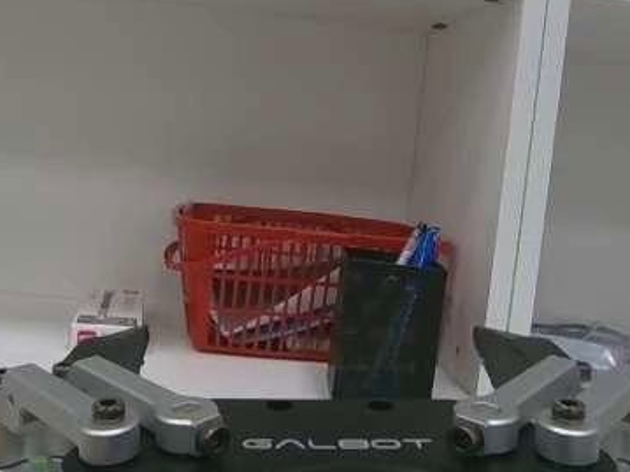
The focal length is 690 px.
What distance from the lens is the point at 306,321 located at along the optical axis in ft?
1.98

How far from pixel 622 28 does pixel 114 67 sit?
0.50 meters

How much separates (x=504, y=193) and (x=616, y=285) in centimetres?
37.5

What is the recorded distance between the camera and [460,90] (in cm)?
64.3

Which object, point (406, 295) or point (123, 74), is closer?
point (406, 295)

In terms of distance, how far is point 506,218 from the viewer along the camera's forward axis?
1.785 feet

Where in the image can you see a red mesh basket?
(269, 281)

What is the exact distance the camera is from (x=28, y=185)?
0.71 metres

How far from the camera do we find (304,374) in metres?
0.58

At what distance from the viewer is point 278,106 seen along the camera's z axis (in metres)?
0.74

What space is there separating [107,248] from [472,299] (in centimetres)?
38.5

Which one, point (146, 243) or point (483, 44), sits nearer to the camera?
point (483, 44)

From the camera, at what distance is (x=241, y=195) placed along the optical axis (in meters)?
0.75

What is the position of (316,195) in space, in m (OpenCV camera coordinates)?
(0.001, -0.045, 0.760)

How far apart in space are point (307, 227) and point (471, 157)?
212 millimetres

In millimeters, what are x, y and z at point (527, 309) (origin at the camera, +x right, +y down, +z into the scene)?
(167, 57, 556)

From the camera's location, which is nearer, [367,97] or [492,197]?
[492,197]

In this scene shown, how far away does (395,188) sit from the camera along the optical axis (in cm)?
77.3
